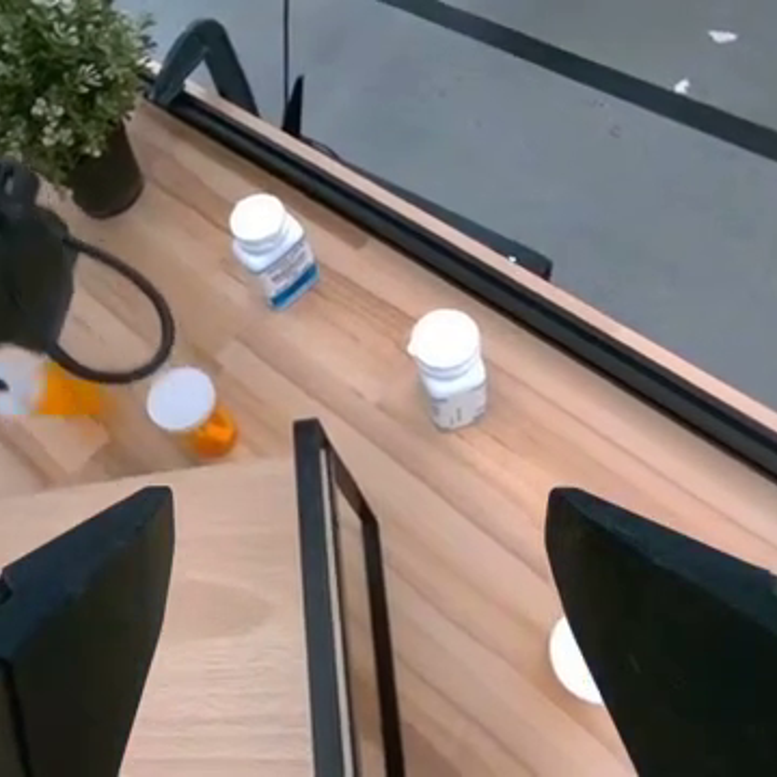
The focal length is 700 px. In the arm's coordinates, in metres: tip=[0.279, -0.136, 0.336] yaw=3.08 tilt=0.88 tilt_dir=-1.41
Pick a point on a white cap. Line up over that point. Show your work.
White cap: at (184, 389)
Where the gripper would land: (473, 693)
Gap right in the picture ≈ -0.162 m
Gap up in the picture ≈ 0.181 m
Picture right, in the arm's axes = (cos(yaw), sin(yaw)) = (cos(3.08), sin(3.08)) = (-0.998, 0.062)
Picture up, in the arm's axes = (-sin(yaw), cos(yaw)) = (-0.062, -0.998)
Move = gap right · picture right + gap up · picture up = -0.162 · (-0.998, 0.062) + 0.181 · (-0.062, -0.998) = (0.150, -0.191) m
Target = tip + move = (0.279, -0.136) + (0.150, -0.191) = (0.429, -0.327) m
Length of the move = √(0.150² + (-0.191)²) = 0.243 m
Lined up before the move (within 0.02 m)? 0.243 ≥ 0.02, so no
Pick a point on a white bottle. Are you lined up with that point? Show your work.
White bottle: at (275, 255)
Where the gripper would land: (473, 693)
Gap right in the picture ≈ -0.104 m
Gap up in the picture ≈ 0.282 m
Picture right, in the arm's axes = (cos(yaw), sin(yaw)) = (cos(3.08), sin(3.08)) = (-0.998, 0.062)
Picture up, in the arm's axes = (-sin(yaw), cos(yaw)) = (-0.062, -0.998)
Move = gap right · picture right + gap up · picture up = -0.104 · (-0.998, 0.062) + 0.282 · (-0.062, -0.998) = (0.086, -0.288) m
Target = tip + move = (0.279, -0.136) + (0.086, -0.288) = (0.365, -0.424) m
Length of the move = √(0.086² + (-0.288)²) = 0.301 m
Lined up (within 0.02 m)? 0.301 ≥ 0.02, so no
